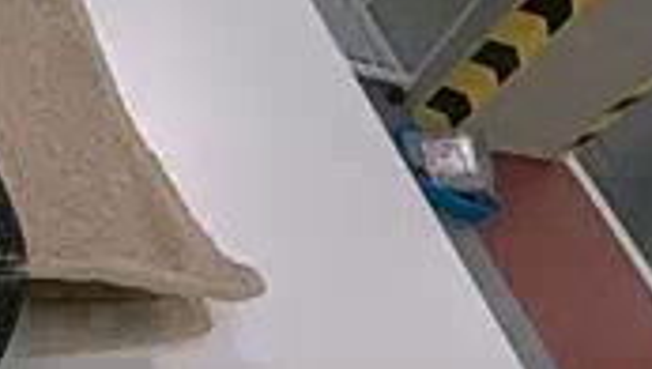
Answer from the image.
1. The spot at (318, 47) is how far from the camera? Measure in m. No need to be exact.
0.51
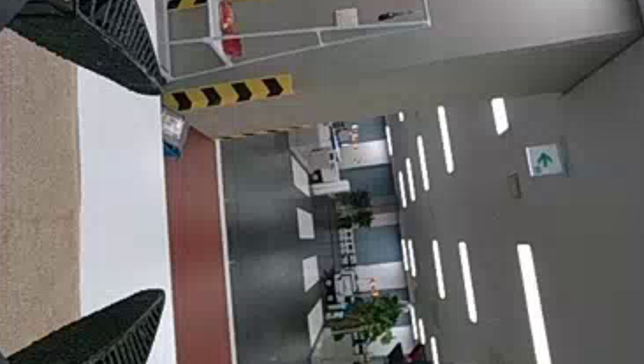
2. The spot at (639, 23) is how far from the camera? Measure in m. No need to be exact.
2.05
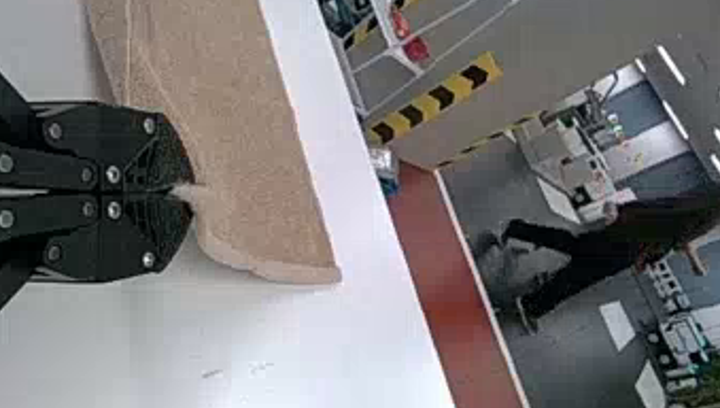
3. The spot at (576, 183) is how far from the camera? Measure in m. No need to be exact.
8.10
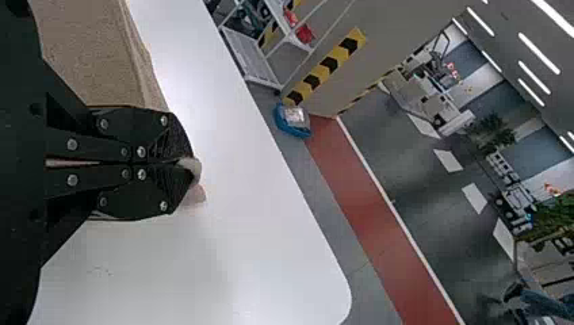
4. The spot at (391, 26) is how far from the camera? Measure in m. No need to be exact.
2.06
